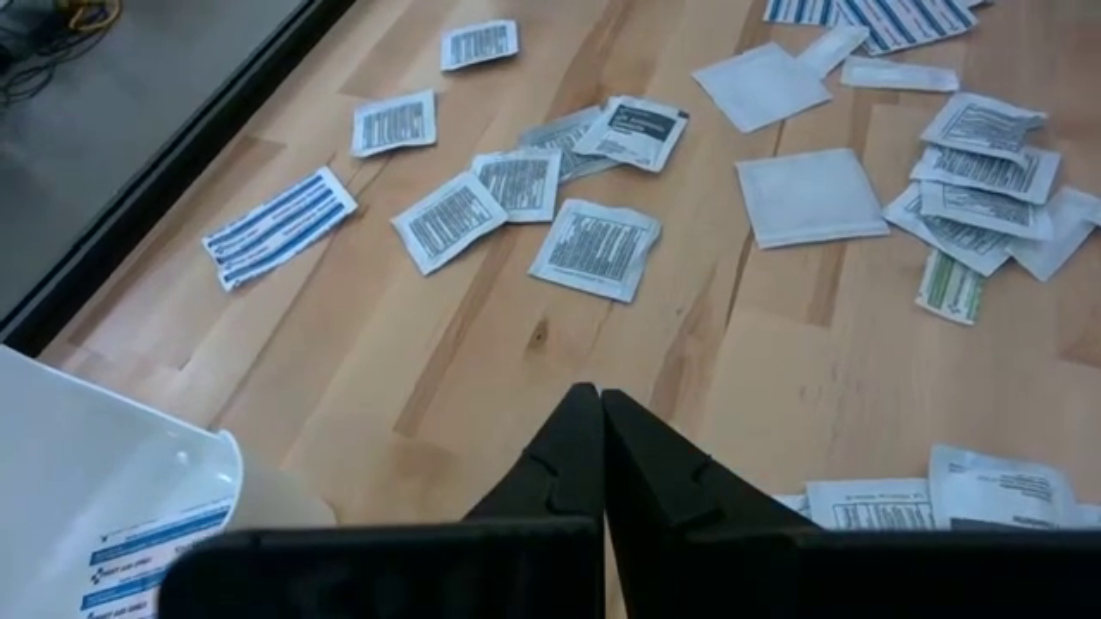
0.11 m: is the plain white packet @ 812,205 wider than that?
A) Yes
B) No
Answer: B
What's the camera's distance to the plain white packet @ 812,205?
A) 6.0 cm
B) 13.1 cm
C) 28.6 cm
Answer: C
